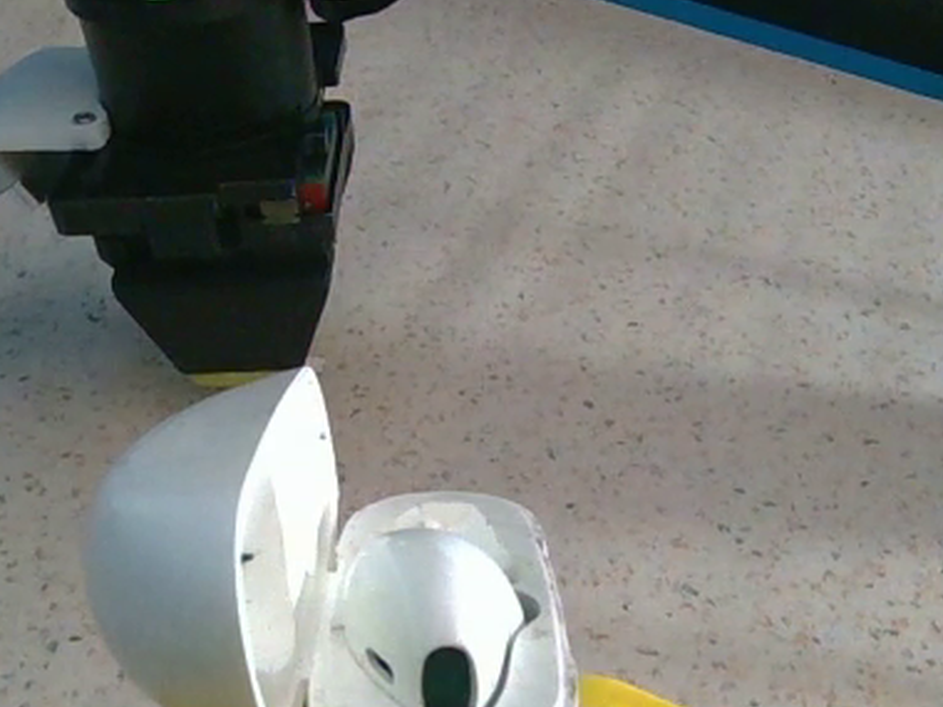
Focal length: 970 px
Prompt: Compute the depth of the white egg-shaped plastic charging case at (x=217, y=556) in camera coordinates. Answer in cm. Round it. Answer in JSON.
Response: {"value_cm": 6}

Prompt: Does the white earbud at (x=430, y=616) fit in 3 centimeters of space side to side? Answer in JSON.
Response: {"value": true}

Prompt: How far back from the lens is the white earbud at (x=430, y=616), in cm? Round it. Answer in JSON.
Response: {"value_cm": 7}

